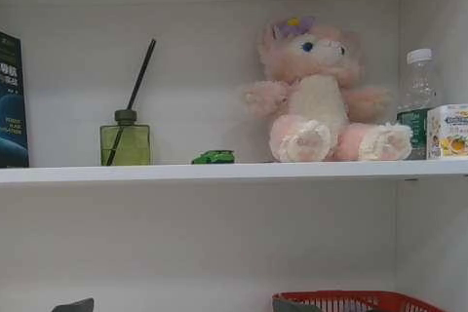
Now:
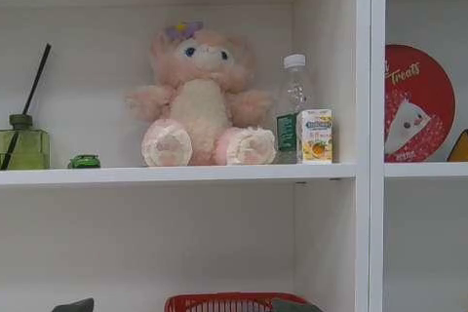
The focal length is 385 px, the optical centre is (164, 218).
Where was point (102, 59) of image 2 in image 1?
[206, 55]
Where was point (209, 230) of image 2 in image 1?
[310, 228]
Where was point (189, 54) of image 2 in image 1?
[307, 49]
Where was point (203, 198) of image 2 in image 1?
[305, 195]
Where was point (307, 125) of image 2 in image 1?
[447, 120]
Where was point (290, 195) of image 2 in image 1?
[392, 192]
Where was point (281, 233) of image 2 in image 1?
[383, 231]
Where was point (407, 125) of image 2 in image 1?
out of view
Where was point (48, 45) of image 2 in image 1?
[153, 40]
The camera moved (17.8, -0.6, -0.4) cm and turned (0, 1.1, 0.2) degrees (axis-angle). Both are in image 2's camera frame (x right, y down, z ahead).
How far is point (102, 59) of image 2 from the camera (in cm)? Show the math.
Same point in image 1: (206, 55)
Lens distortion: small
With the camera's turn undone = (206, 55) rotated by (0, -1.1, -0.2) degrees = (198, 55)
Parallax in x = 198 - 102 = 96 px
Pixels from centre = 198 - 164 = 34 px
Depth = (focal length * move right - pixels from centre * move ahead) / parallax = (385 * 17.8 - 34 * (-0.4)) / 96 = (6853 - (-13.6)) / 96 = 6866.6 / 96 = 71.5 cm
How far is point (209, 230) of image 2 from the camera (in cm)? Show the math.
Same point in image 1: (310, 228)
Lens distortion: small
With the camera's turn undone = (310, 228) rotated by (0, -1.1, -0.2) degrees = (302, 227)
Parallax in x = 302 - 209 = 93 px
Pixels from centre = 302 - 164 = 138 px
Depth = (focal length * move right - pixels from centre * move ahead) / parallax = (385 * 17.8 - 138 * (-0.4)) / 93 = (6853 - (-55.2)) / 93 = 6908.2 / 93 = 74.3 cm
